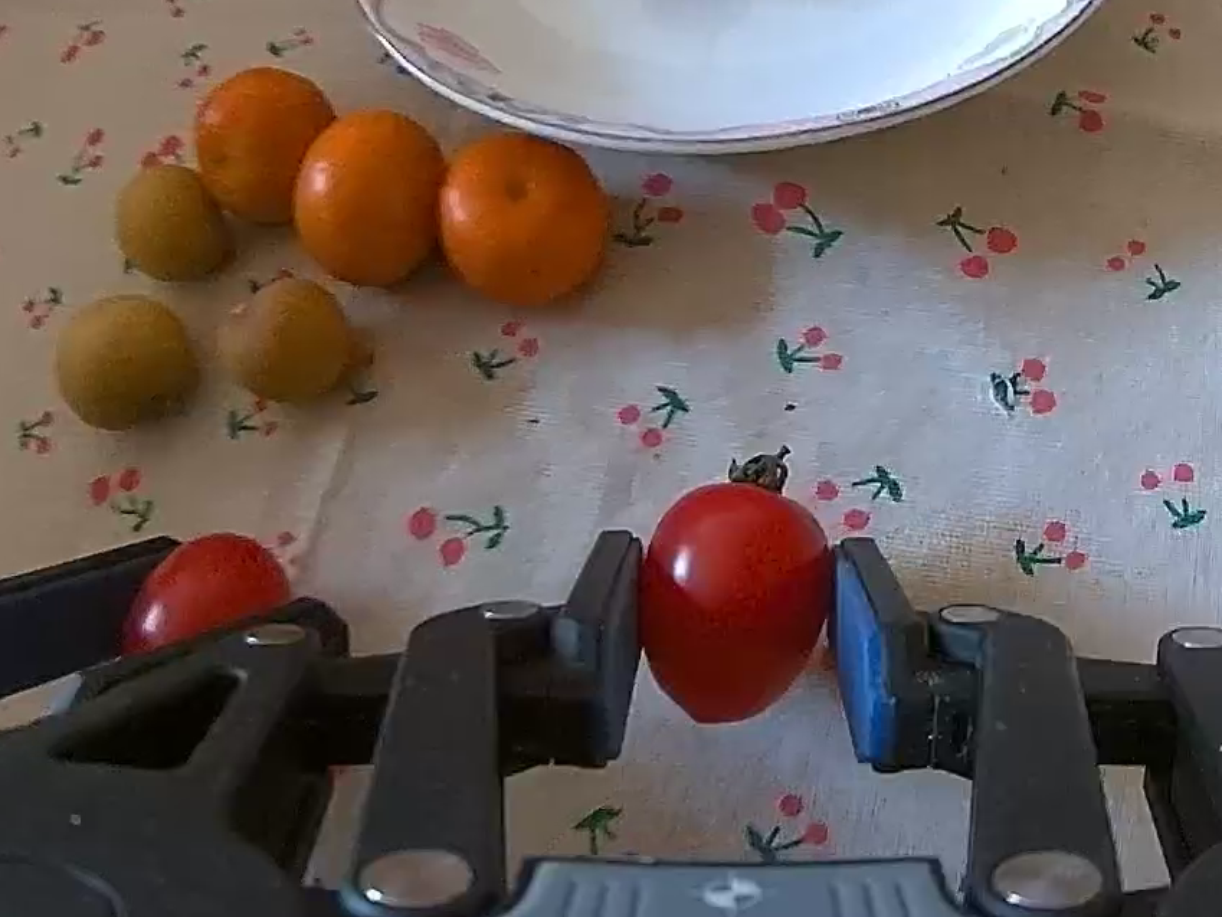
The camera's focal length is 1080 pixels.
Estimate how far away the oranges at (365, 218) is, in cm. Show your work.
Actual size ≈ 3.5 cm
Edge pixels: (358, 286), (377, 110)
Apparent size = √((377 − 358)² + (286 − 110)²) = 177 px
Depth = focal length × actual size / apparent size = 1080 × 3.5 / 177 = 21.4 cm
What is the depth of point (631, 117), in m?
0.216
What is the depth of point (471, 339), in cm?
20.9
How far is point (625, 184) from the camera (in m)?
0.222
